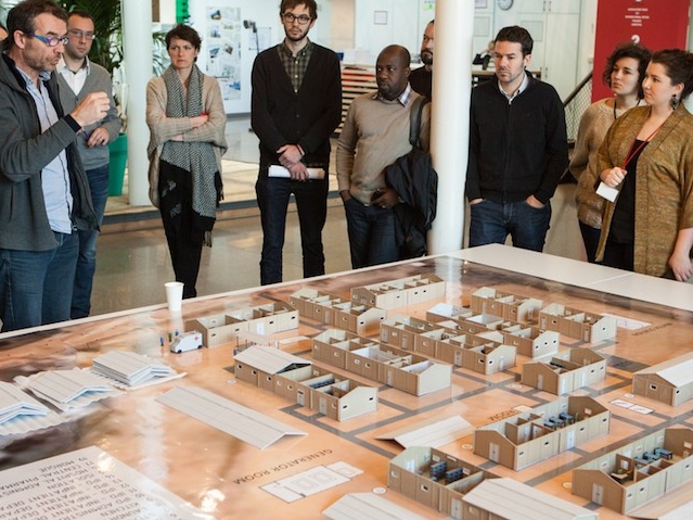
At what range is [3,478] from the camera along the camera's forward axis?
6.65ft

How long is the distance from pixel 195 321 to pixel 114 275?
4138 mm

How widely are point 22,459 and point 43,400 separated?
32 centimetres

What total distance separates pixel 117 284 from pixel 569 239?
378 centimetres

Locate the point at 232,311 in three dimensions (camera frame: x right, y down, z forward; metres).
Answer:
(-0.35, 0.16, 3.13)

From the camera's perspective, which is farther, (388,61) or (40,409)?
(388,61)

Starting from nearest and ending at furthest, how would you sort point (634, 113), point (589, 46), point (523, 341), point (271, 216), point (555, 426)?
point (555, 426)
point (523, 341)
point (634, 113)
point (271, 216)
point (589, 46)

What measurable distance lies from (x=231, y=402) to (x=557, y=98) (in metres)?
2.68

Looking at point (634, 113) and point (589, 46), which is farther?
point (589, 46)

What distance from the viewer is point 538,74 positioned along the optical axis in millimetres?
12431

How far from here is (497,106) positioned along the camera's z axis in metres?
4.47

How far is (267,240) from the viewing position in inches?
203

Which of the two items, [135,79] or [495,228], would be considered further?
[135,79]

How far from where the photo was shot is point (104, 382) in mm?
2521

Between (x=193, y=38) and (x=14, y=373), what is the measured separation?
2.84 meters

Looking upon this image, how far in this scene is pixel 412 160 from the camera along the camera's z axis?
4393mm

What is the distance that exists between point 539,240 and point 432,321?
1.68m

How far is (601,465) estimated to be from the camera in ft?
6.52

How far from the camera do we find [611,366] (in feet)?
8.94

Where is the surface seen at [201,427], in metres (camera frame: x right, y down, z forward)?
(-0.32, 0.37, 2.29)

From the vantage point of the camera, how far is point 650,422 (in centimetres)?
233

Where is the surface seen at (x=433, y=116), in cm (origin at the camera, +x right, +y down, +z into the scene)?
(38, -63, 446)

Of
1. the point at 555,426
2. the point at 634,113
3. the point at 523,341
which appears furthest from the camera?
the point at 634,113
